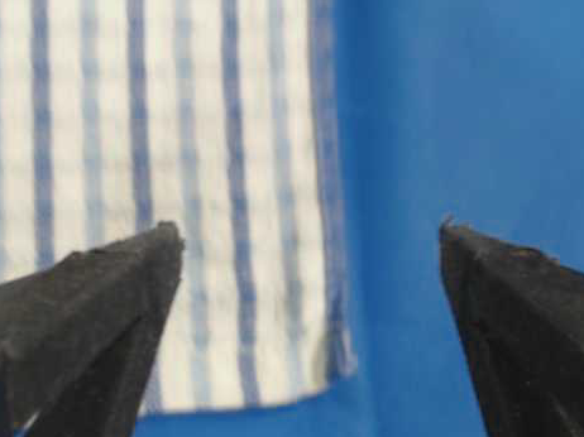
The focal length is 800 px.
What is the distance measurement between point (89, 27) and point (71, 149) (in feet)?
0.12

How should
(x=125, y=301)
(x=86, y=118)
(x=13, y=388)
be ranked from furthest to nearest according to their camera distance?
(x=86, y=118), (x=125, y=301), (x=13, y=388)

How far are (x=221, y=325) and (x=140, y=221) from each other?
0.123 feet

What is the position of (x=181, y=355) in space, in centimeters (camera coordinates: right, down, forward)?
(-3.1, 3.9, 22.8)

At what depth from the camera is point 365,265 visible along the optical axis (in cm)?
23.8

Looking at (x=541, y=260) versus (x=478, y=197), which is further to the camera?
(x=478, y=197)

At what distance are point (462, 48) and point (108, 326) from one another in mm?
164

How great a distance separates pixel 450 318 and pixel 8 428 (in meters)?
0.17

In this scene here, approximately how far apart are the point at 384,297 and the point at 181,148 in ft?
0.24

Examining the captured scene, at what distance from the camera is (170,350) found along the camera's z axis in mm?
228

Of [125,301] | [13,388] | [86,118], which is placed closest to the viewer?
[13,388]

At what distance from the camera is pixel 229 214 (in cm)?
23.4

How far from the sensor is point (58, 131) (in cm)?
22.5

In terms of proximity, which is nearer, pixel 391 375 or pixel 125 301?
pixel 125 301

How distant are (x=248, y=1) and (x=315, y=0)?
0.069ft

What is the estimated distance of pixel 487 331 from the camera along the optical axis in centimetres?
14.0

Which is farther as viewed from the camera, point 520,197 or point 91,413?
point 520,197

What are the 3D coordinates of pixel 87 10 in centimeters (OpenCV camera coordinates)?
(-5.9, -6.0, 23.1)

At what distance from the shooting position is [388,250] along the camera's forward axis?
23.9 centimetres

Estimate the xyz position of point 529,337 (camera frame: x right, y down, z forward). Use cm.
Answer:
(3.3, 1.7, 11.3)

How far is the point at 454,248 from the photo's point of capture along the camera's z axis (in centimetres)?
15.2

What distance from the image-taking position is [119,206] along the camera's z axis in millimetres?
224

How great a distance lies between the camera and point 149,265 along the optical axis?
14.2cm
